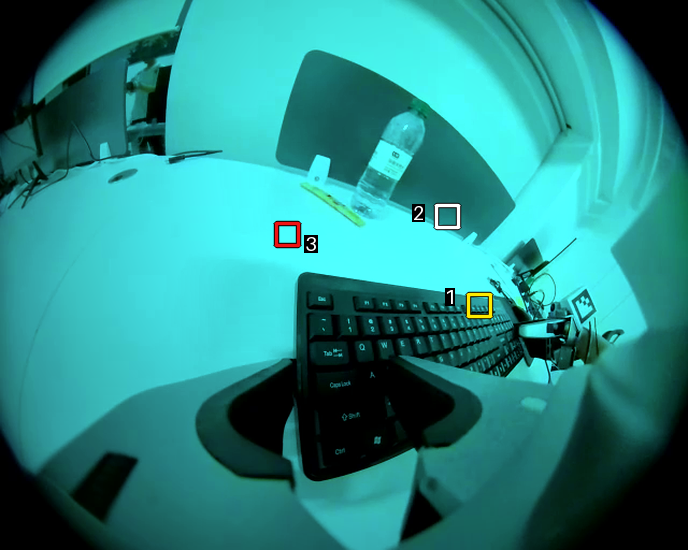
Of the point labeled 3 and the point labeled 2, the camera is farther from the point labeled 2.
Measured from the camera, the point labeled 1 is 20.4cm away.
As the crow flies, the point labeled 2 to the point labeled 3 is 49.4cm.
